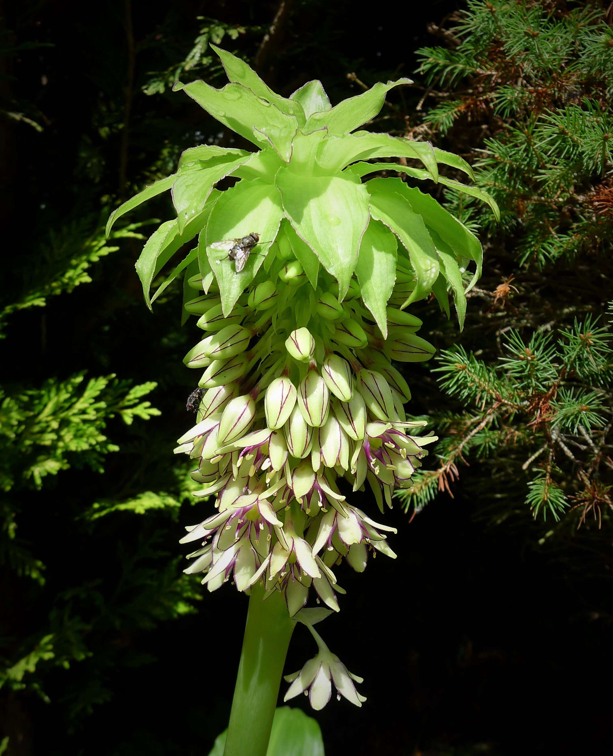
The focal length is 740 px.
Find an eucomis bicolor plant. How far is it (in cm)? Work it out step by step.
Location: (303, 337)
Edge pixels: (290, 695), (312, 83)
Apparent span = sqrt((312 - 290)^2 + (695 - 83)^2) = 612 px
True span: about 14.7 cm
Distance from the camera = focal length * true span / apparent span = 740 * 14.7 / 612 = 17.8 cm
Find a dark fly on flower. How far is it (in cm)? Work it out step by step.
Location: (239, 249)
Edge pixels: (212, 249), (271, 242)
Apparent span = sqrt((271 - 212)^2 + (249 - 242)^2) = 59 px
True span: about 1.3 cm
Distance from the camera = focal length * true span / apparent span = 740 * 1.3 / 59 = 16.3 cm
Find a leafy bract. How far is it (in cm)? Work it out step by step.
Location: (424, 176)
Edge pixels: (354, 163), (495, 200)
Apparent span = sqrt((495 - 354)^2 + (200 - 163)^2) = 146 px
True span: about 3.5 cm
Distance from the camera = focal length * true span / apparent span = 740 * 3.5 / 146 = 17.7 cm
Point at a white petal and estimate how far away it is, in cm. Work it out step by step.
Location: (324, 531)
Edge pixels: (314, 555), (332, 509)
Apparent span = sqrt((332 - 314)^2 + (555 - 509)^2) = 49 px
True span: about 1.2 cm
Distance from the camera = focal length * true span / apparent span = 740 * 1.2 / 49 = 18.1 cm
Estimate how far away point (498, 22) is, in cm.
24.9
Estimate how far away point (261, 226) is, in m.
0.16
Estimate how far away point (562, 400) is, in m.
0.24
